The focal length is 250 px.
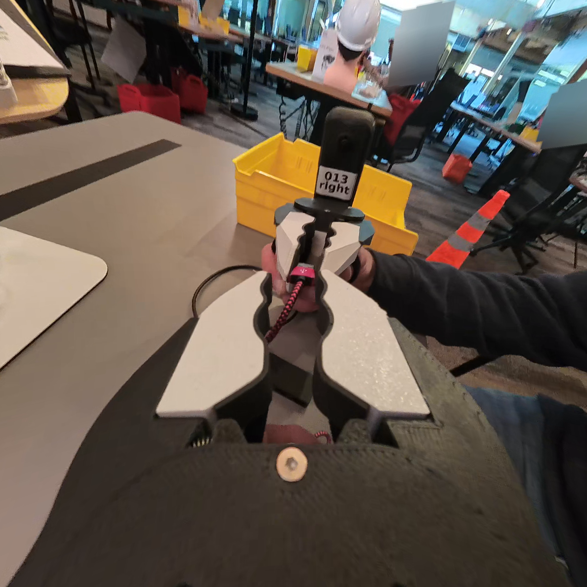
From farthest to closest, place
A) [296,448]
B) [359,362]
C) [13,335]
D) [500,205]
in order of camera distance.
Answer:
[500,205] > [13,335] > [359,362] > [296,448]

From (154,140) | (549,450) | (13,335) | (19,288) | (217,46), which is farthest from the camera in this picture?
(217,46)

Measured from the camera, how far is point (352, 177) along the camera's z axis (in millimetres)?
249

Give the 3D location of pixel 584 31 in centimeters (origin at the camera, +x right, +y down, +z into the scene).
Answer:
(530.3, -478.9, 449.4)

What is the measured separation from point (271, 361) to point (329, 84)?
66.57 inches

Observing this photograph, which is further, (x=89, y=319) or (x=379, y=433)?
(x=89, y=319)

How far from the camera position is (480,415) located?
0.06 m

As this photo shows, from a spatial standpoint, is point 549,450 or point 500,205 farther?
point 500,205

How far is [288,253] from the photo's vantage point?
0.16m

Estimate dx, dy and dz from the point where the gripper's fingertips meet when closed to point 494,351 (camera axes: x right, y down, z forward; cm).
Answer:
(27.4, 8.9, 19.4)

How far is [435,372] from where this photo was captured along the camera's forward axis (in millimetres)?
72

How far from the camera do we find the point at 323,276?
0.387 ft

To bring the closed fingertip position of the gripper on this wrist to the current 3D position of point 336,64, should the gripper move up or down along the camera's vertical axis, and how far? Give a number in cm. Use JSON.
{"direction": "up", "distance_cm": 122.4}

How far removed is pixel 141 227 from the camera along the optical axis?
361 millimetres

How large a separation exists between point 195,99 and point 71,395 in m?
3.54

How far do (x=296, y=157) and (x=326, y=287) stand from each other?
48.5cm

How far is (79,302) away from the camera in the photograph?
26.0 centimetres

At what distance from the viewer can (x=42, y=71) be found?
19.4 centimetres

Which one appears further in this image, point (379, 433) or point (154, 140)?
point (154, 140)

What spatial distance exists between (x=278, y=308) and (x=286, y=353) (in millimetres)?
65

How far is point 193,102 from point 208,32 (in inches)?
24.48

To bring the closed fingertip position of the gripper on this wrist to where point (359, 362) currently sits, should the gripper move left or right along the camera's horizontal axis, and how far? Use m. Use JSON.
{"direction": "right", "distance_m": 0.020}

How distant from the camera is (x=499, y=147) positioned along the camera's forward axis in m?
4.88

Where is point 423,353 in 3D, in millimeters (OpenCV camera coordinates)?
(41, 19, 78)

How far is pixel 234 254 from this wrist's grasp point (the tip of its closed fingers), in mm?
249

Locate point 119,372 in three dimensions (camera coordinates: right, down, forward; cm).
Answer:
(-15.8, 7.2, 22.4)

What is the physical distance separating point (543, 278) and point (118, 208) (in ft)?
1.99
